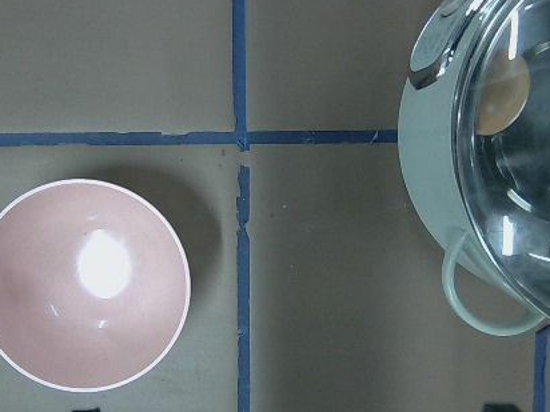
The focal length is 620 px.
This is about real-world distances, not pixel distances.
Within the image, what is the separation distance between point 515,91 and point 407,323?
0.651 ft

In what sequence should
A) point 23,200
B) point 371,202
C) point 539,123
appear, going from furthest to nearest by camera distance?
point 371,202 → point 539,123 → point 23,200

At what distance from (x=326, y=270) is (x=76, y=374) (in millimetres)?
204

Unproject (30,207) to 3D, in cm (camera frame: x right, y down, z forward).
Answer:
(-17.1, 0.1, 42.4)

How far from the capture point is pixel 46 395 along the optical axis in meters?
0.496

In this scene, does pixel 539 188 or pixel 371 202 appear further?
pixel 371 202

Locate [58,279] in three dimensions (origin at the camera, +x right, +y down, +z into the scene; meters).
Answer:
(-0.169, 0.057, 0.475)

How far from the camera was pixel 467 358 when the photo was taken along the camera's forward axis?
510 mm

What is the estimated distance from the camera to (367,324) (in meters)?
0.503

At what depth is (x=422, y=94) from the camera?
1.317 feet

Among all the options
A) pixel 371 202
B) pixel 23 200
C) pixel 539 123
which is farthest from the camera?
pixel 371 202

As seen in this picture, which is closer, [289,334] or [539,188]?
[539,188]

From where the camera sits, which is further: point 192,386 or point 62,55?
point 192,386

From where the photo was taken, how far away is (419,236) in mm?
499

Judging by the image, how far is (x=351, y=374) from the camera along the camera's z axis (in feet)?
1.661

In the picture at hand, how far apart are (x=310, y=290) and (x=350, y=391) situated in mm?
90

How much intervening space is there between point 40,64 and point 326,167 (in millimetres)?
236

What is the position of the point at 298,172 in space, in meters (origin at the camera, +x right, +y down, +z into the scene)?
(0.018, -0.026, 0.489)

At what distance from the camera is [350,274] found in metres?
0.498

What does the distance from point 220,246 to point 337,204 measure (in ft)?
0.320

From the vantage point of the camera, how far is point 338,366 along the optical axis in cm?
50.5

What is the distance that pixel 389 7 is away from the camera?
48.0 cm

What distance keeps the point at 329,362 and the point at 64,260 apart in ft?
0.739
